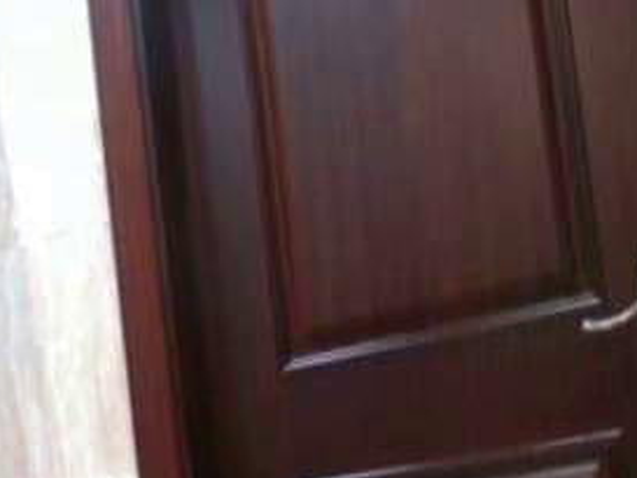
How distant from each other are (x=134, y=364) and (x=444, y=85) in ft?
1.721

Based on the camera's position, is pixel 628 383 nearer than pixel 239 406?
Yes

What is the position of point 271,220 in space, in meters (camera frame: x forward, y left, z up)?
(1.138, 0.073, 0.019)

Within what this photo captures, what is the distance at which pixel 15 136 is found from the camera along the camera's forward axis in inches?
44.96

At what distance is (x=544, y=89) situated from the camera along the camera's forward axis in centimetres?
107.0

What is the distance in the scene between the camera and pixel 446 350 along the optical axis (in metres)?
1.064

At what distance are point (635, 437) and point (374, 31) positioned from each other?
21.45 inches

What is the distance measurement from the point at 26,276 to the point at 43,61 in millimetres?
245

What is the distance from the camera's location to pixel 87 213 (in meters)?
1.101

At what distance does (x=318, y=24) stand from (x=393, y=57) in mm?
118

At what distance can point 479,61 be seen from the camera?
109.6cm

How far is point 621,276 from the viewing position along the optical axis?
1.023m

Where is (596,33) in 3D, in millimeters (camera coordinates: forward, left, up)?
(1060, -359, 198)

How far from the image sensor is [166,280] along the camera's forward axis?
41.37 inches

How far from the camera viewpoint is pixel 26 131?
1.138 m

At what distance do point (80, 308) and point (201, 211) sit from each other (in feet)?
0.703

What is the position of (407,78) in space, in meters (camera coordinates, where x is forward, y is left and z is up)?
(1.118, -0.121, 0.168)

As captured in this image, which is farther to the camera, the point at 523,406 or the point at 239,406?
the point at 239,406

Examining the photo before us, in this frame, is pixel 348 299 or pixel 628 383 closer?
pixel 628 383

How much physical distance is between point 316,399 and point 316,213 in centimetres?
20.4

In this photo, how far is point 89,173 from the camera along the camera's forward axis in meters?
1.106
